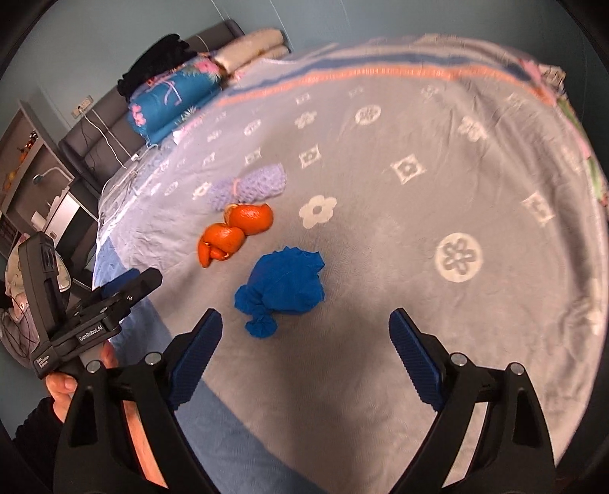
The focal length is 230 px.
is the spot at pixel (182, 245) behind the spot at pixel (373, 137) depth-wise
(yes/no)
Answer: yes
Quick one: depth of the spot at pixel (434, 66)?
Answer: 338 mm
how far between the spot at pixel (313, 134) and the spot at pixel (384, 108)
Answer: 124 mm
